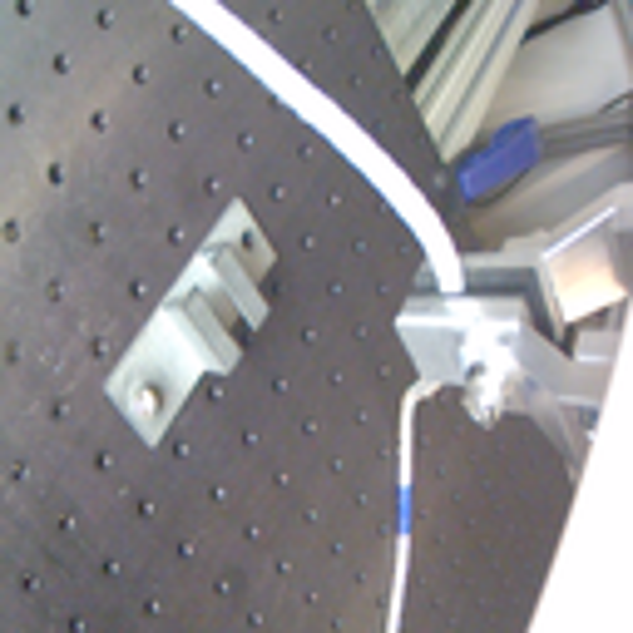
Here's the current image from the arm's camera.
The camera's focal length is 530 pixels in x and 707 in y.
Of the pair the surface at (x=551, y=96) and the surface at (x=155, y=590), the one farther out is the surface at (x=551, y=96).
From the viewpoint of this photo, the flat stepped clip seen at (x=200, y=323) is 19.4 centimeters away.
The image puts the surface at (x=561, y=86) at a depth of 92.7 centimeters.
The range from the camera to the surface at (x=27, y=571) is 17.9 centimeters.
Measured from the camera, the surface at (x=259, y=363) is 24.3 centimeters away.
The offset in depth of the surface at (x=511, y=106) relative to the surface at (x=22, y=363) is 83.3 centimeters.
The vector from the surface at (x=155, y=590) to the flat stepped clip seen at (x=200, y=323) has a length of 9.3 centimeters.
